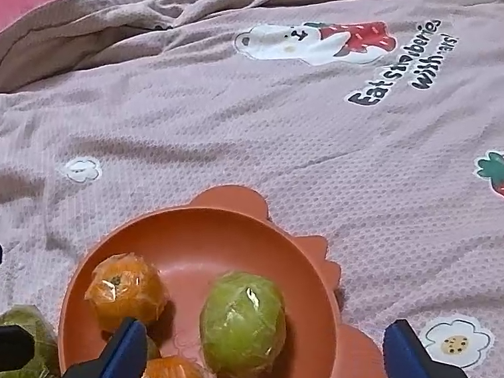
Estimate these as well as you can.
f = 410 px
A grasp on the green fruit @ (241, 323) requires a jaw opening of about 1.5 inches.
